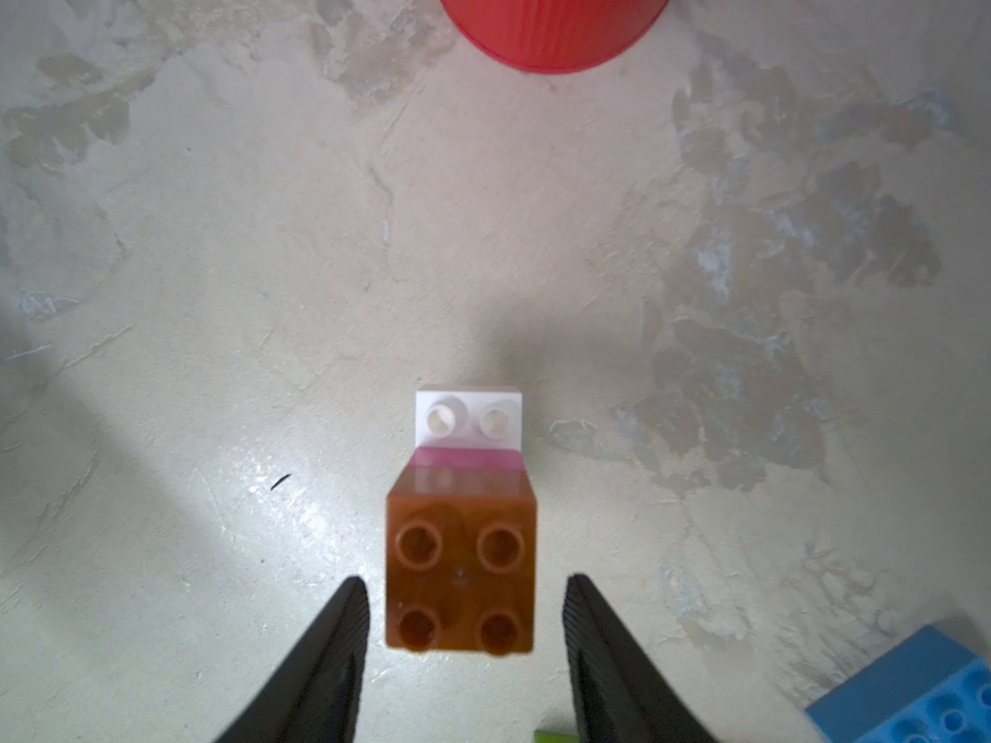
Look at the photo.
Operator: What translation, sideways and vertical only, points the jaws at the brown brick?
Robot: 1 millimeter to the left and 15 millimeters up
